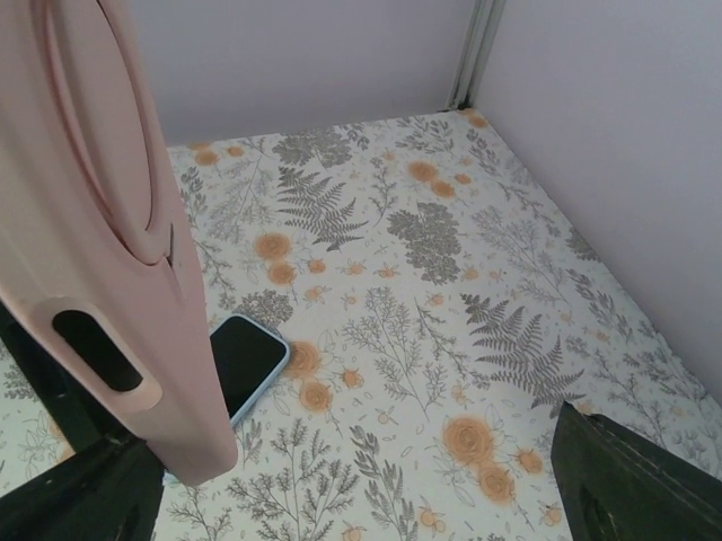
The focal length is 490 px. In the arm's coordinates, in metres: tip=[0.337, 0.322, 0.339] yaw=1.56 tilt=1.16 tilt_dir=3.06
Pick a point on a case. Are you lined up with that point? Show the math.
Case: pixel (45, 214)
Where the gripper would land if lowered vertically: below the picture
Offset right in the picture ≈ -0.048 m
Offset up in the picture ≈ 0.008 m
Picture right, in the arm's axes = (cos(yaw), sin(yaw)) = (cos(1.56), sin(1.56)) = (0.011, 1.000)
Picture up, in the arm's axes = (-sin(yaw), cos(yaw)) = (-1.000, 0.011)
Move = offset right × picture right + offset up × picture up = -0.048 × (0.011, 1.000) + 0.008 × (-1.000, 0.011) = (-0.009, -0.048) m
New position = tip + move = (0.337, 0.322) + (-0.009, -0.048) = (0.328, 0.274) m
Length of the move = √((-0.009)² + (-0.048)²) = 0.049 m
Lined up (within 0.02 m)? 0.049 ≥ 0.02, so no
